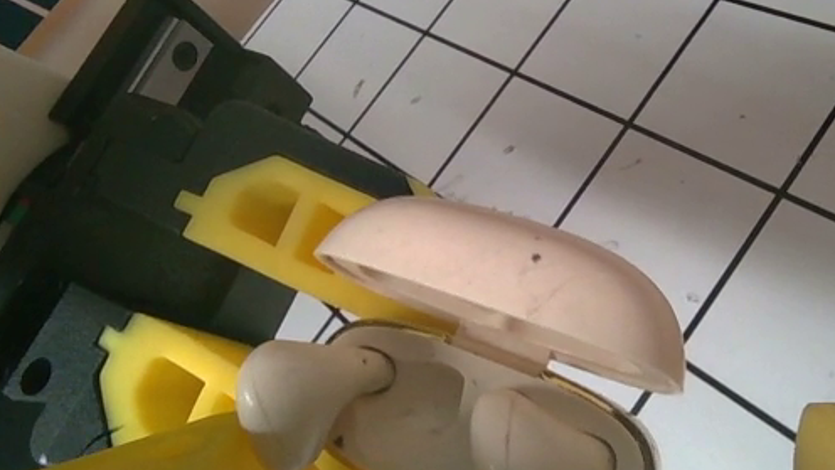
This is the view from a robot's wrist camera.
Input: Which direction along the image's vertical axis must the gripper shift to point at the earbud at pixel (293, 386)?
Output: Up
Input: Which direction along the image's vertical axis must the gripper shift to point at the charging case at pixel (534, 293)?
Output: Up
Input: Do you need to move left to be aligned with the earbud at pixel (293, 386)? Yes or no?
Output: Yes
